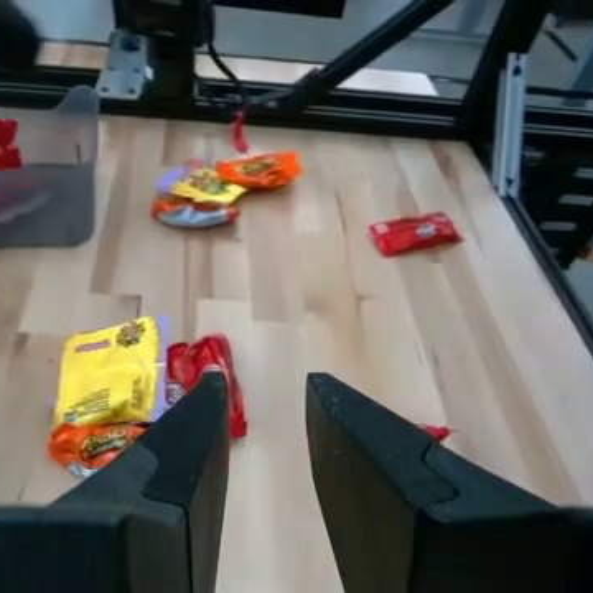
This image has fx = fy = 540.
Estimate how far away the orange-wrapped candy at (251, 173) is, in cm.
54.0
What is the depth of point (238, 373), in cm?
38.5
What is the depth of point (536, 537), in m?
0.041
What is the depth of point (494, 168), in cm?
58.6
